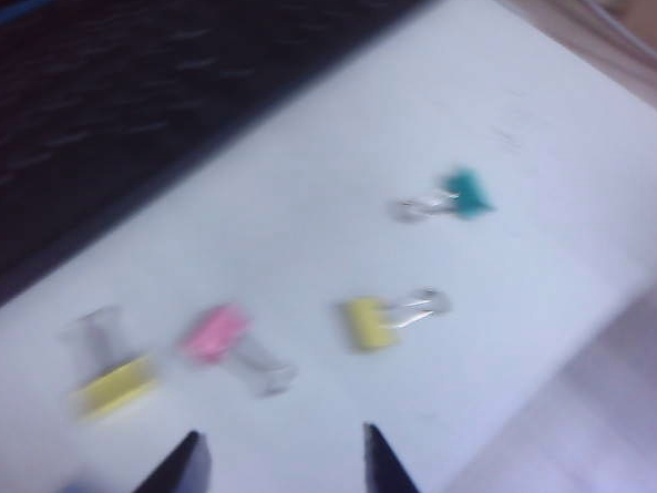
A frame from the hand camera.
### what's the real distance the pink clip at pixel column 216, row 331 to pixel column 317, row 319
Give it in inches. Reply in plain English.
distance from the pink clip at pixel column 216, row 331 to pixel column 317, row 319 is roughly 1.9 in

### I'm trying to figure out if pixel column 511, row 105 or the pink clip at pixel column 216, row 331 is closer to the camera. Which? Reply in plain English.
In the comparison between pixel column 511, row 105 and the pink clip at pixel column 216, row 331, the closer to the camera is the pink clip at pixel column 216, row 331.

### Can you tell how far pixel column 608, row 336 is from the camera? Give it in inches. Reply in plain English.
Pixel column 608, row 336 lies at roughly 10.4 in from the camera.

### Tell me the distance from the viewpoint to pixel column 397, row 383. Give it in inches. Reply in plain English.
The z-distance from the camera to pixel column 397, row 383 is 9.2 in.

### camera to pixel column 293, row 127 longer than camera to pixel column 317, row 319? Answer yes or no.
Yes.

### how far away is pixel column 95, row 290 from the camera in this shot
Give it in inches. Reply in plain English.
The estimated depth of pixel column 95, row 290 from the camera is 9.4 in.

### What is the direct line distance between pixel column 608, row 336 and pixel column 511, row 105? Give it in inches. Reply in plain English.
Pixel column 608, row 336 and pixel column 511, row 105 are 5.9 in apart.

### Judging from the image, how far is pixel column 397, row 383 from pixel column 418, row 70? Give it in inches. Reply in plain English.
The estimated distance from pixel column 418, row 70 to pixel column 397, row 383 is 7.8 in.

